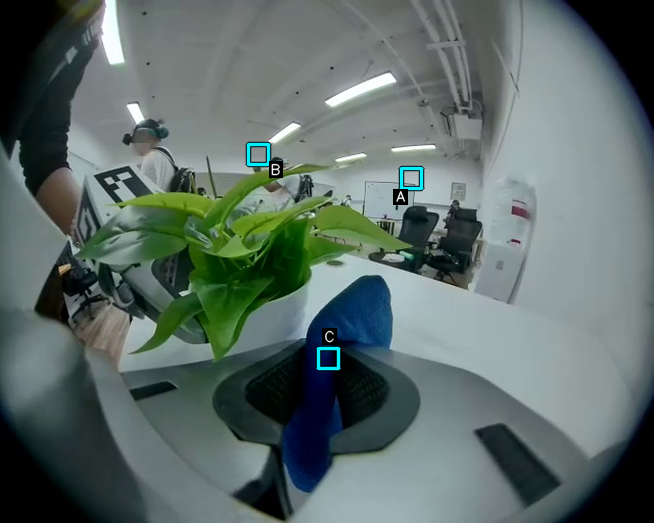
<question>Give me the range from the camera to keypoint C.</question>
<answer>approximately 0.08 metres</answer>
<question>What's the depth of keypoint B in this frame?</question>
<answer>approximately 4.05 metres</answer>
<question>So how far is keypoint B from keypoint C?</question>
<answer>approximately 5.60 metres</answer>
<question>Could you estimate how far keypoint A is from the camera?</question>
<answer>approximately 4.28 metres</answer>
